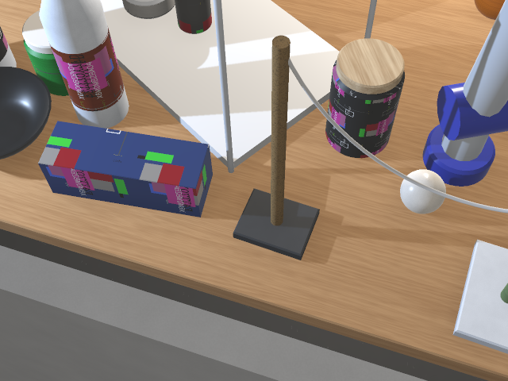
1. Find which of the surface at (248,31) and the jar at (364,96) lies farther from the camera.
the surface at (248,31)
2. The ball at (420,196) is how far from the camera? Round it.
approximately 82 centimeters
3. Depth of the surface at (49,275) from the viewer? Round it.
approximately 31 centimeters
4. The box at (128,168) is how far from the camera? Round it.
approximately 82 centimeters
